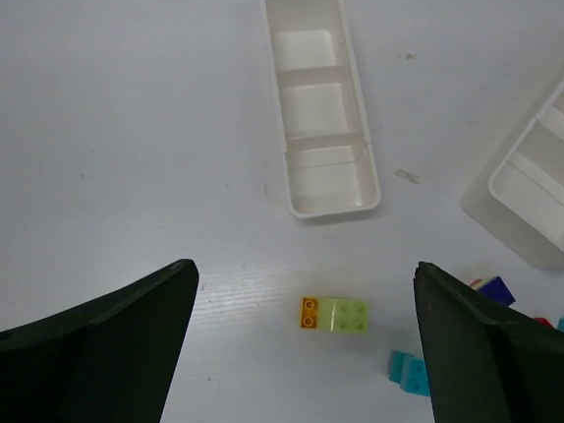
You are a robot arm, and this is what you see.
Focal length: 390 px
1. To line up with the lime green lego located at (x=341, y=316), should the gripper slide right or left?
A. left
B. right
B
2. Can you say whether moving the gripper left would take it away from the narrow white container located at (x=321, y=119)?
A. No
B. Yes
B
3. Determine whether the lime green lego located at (x=341, y=316) is down or up from the narrow white container located at (x=321, y=119) in the image.
A. down
B. up
A
